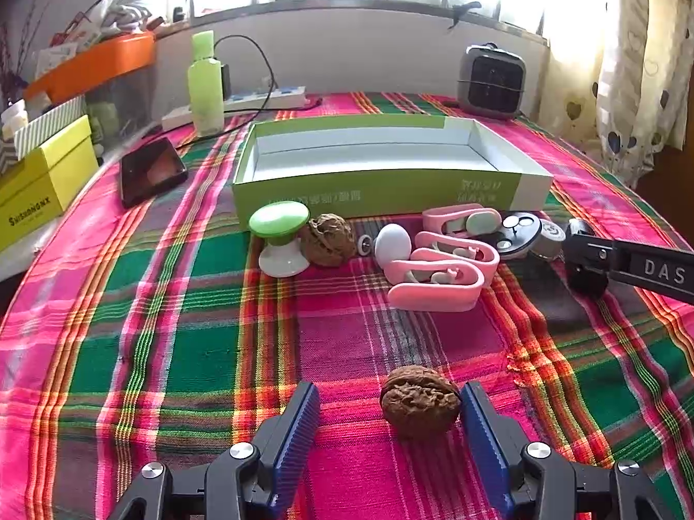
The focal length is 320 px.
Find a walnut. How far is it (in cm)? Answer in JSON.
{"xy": [421, 401], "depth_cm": 10.1}
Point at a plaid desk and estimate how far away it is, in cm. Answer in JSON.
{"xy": [129, 317], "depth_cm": 13.9}
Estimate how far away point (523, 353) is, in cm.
14.7
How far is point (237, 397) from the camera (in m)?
0.121
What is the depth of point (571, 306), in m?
0.172
